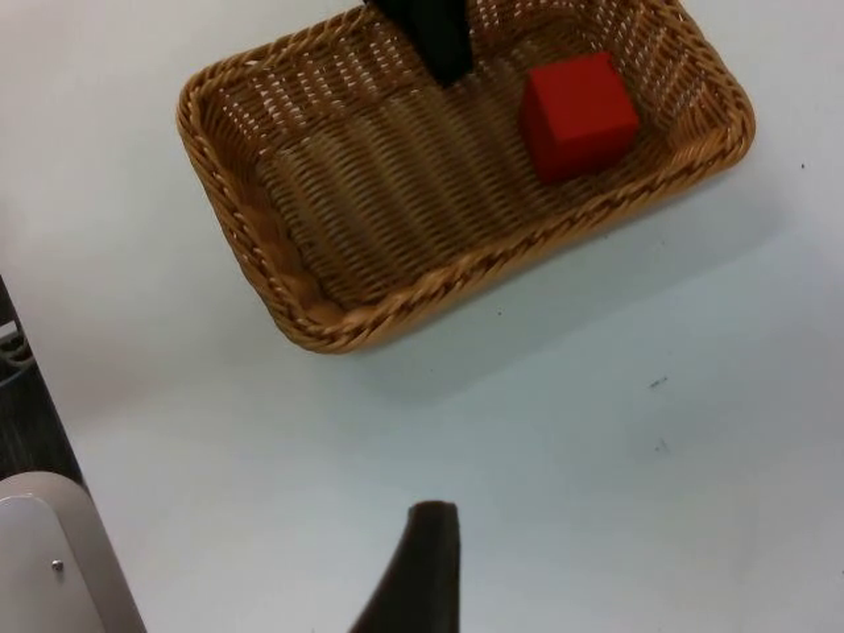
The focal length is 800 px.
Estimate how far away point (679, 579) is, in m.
0.430
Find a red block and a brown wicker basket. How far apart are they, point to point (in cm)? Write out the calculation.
Red block: pixel (578, 121), depth ≈ 44.9 cm
Brown wicker basket: pixel (373, 191), depth ≈ 49.8 cm
Offset in the image plane ≈ 12.0 cm
Depth offset = 49.8 − 44.9 = 4.9 cm
Distance = √(offset in the image plane² + depth offset²) = √(12.0² + 4.9²) = 13.0 cm
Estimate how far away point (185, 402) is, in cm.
46.8
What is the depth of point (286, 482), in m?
0.451
